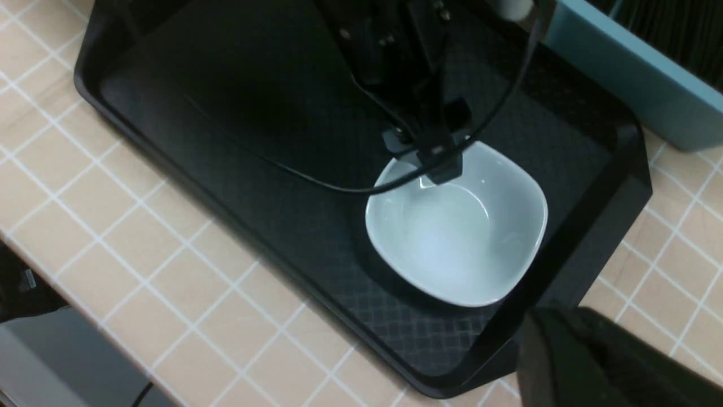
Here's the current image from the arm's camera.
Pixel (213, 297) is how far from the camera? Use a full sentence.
Relative to the camera, pixel (213, 297) sits at a depth of 37.6 cm.
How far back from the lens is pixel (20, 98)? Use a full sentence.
The camera sees pixel (20, 98) at a depth of 40.3 cm.
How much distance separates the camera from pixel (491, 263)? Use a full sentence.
From the lens, pixel (491, 263) is about 38.6 cm away.
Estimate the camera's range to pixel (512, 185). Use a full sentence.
Relative to the camera, pixel (512, 185) sits at a depth of 39.8 cm.
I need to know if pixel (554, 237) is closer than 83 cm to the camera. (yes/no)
yes
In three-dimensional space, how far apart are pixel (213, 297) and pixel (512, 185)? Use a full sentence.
A straight line from pixel (213, 297) to pixel (512, 185) would be 24.1 cm long.
